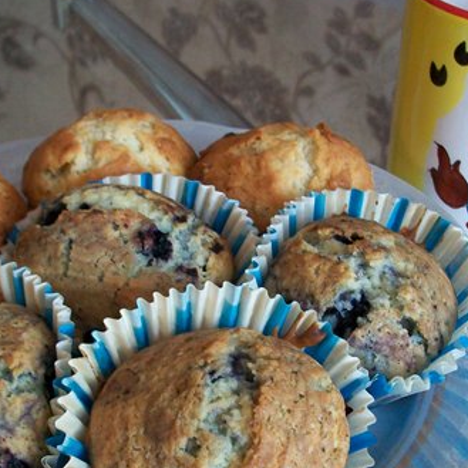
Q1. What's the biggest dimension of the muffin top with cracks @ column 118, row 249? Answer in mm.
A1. 65

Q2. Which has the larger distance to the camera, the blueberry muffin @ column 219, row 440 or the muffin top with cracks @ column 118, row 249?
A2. muffin top with cracks

